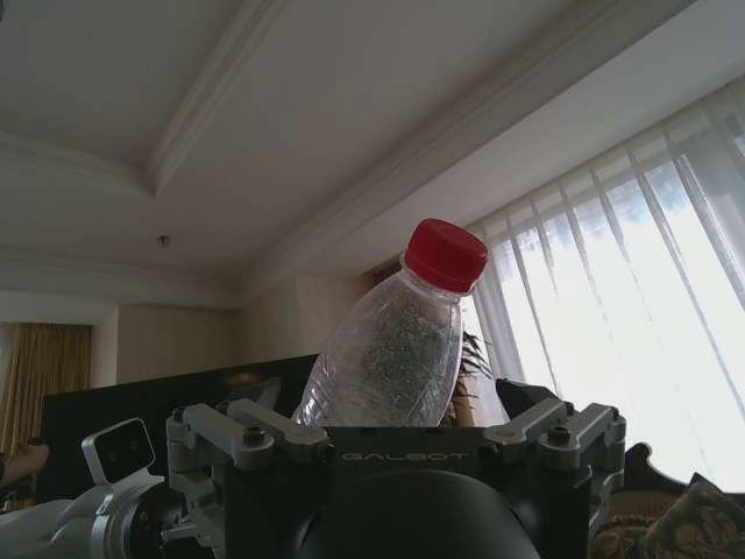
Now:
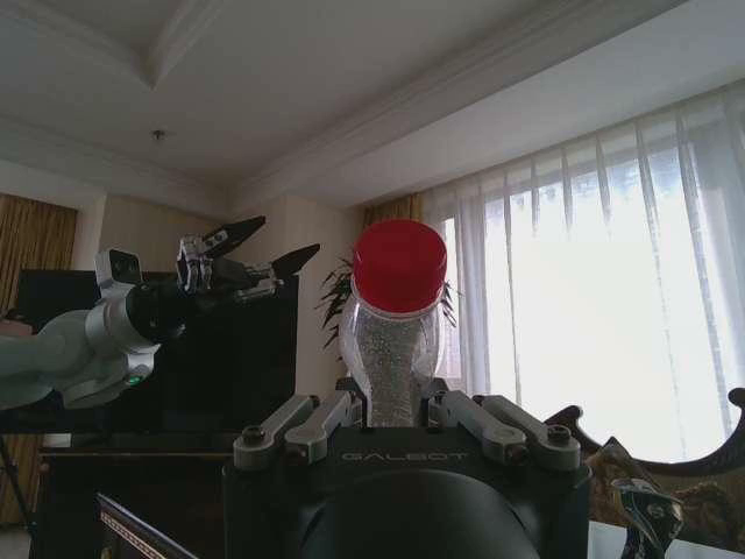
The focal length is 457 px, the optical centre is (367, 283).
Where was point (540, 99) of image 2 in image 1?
[530, 141]
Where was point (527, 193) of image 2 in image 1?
[533, 231]
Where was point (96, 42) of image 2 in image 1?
[96, 166]
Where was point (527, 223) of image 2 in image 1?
[540, 260]
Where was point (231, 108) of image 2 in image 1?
[230, 203]
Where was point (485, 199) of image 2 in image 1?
[492, 244]
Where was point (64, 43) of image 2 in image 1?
[67, 172]
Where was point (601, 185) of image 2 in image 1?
[606, 211]
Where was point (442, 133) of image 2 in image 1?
[440, 189]
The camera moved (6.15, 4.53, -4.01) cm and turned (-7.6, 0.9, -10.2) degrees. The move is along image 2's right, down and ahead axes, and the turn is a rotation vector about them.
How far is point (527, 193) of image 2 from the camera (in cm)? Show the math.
Match in image 1: (533, 231)
Lens distortion: small
Without the rotation = (533, 231) rotated by (7.6, -0.9, 10.2) degrees = (540, 200)
Parallax in x = 540 - 527 = 13 px
Pixels from centre = 540 - 367 = 173 px
Depth = (focal length * move right - pixels from centre * move ahead) / parallax = (457 * 6.15 - 173 * (-4.01)) / 13 = (2810.55 - (-693.73)) / 13 = 3504.28 / 13 = 269.6 cm
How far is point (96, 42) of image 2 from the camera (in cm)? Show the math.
Match in image 1: (96, 166)
Lens distortion: small
Without the rotation = (96, 166) rotated by (7.6, -0.9, 10.2) degrees = (104, 47)
Parallax in x = 104 - 96 = 8 px, too small to triangulate
Depth ≈ 207.7 cm
